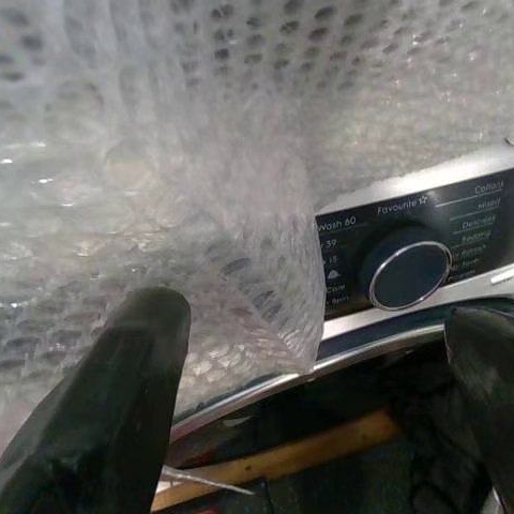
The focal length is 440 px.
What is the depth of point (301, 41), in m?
0.108
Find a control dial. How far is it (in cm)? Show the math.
Pixel: (408, 265)
Endpoints: (369, 299), (436, 240)
Size in the image = √((436 - 369)² + (299 - 240)²) = 89 px
Real size ≈ 5.0 cm
Distance from the camera = focal length × real size / size in the image = 440 × 5.0 / 89 = 24.7 cm
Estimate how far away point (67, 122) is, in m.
0.074
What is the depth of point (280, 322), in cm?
15.8
